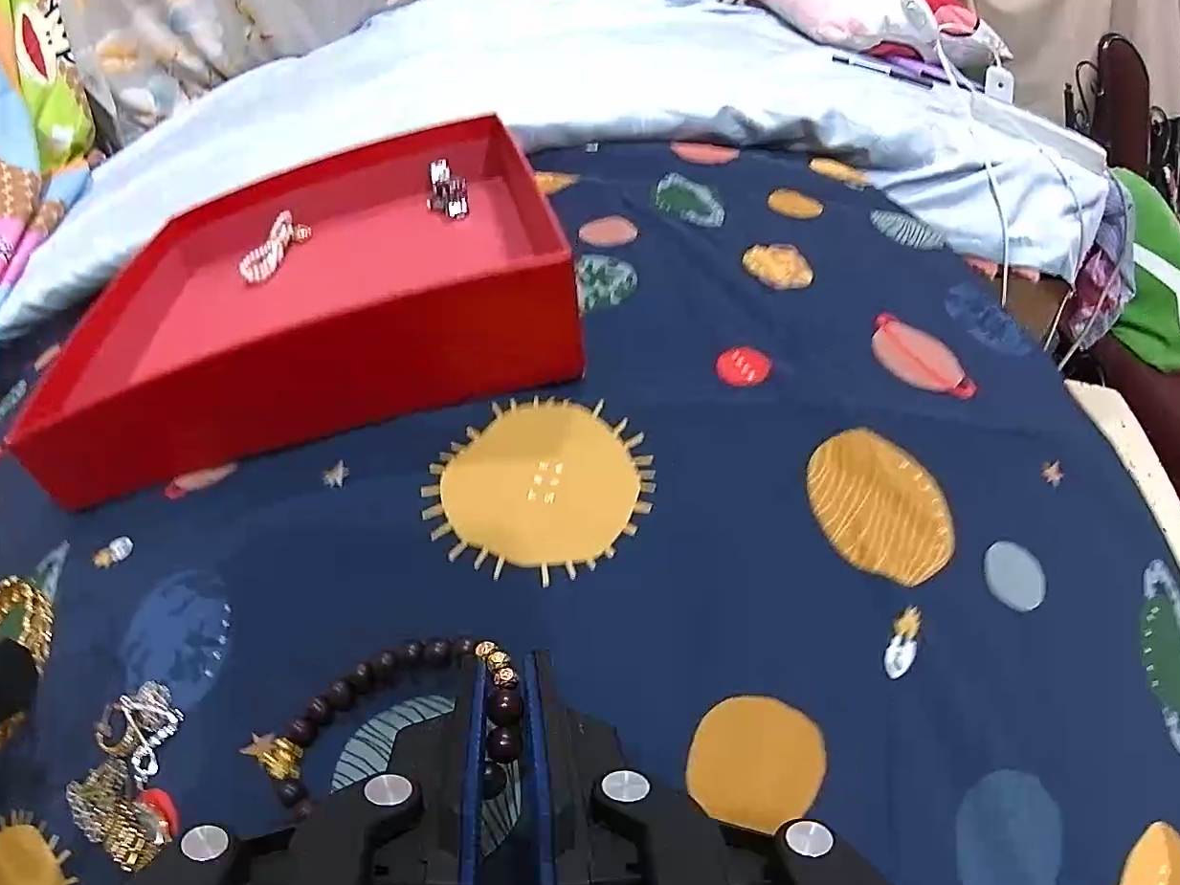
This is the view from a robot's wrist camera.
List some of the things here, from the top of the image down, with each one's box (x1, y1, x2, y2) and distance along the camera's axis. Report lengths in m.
1. red box: [7, 116, 584, 510]; 0.277 m
2. silver hair clip: [429, 159, 469, 220]; 0.310 m
3. silver hair clip: [238, 210, 312, 284]; 0.317 m
4. silver hair clip: [96, 680, 183, 788]; 0.158 m
5. tangled gold jewelry: [65, 681, 183, 872]; 0.140 m

